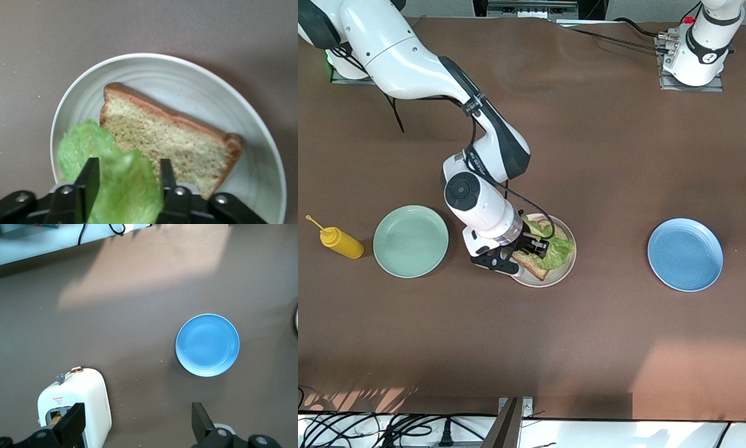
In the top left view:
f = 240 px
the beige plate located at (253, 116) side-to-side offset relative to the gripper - right: 3.2 in
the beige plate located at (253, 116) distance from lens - 6.0 in
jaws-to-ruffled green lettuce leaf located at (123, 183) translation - left: 0.1 in, down: 0.0 in, back: 0.5 in
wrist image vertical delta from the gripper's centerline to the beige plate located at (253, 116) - up: 1.6 in
